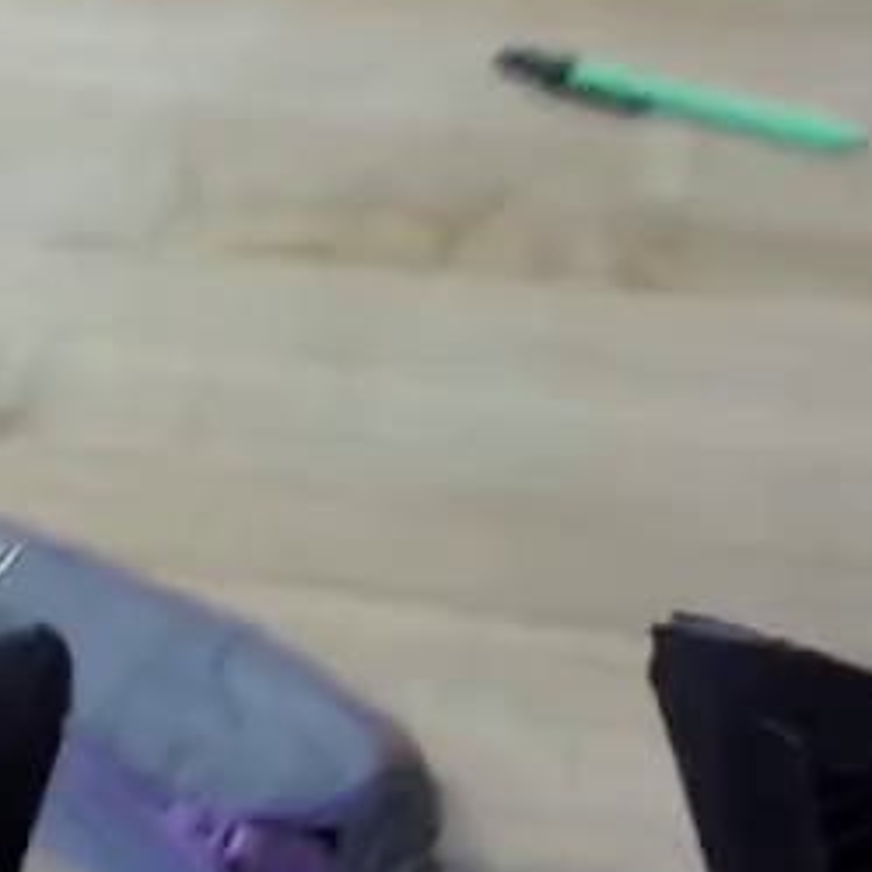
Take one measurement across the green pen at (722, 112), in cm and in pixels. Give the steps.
Actual span ≈ 14.6 cm
Edge pixels: (497, 58), (858, 145)
Apparent span = √((858 - 497)² + (145 - 58)²) = 371 px
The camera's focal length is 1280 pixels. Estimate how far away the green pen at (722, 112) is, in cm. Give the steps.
Depth = focal length · actual span / apparent span = 1280 · 14.6 / 371 = 50.4 cm
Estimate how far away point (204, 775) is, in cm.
36.1
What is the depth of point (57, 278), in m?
0.521
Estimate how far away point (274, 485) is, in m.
0.473
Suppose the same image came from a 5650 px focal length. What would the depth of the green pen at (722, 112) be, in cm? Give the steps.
Depth = focal length · actual span / apparent span = 5650 · 14.6 / 371 = 222.3 cm
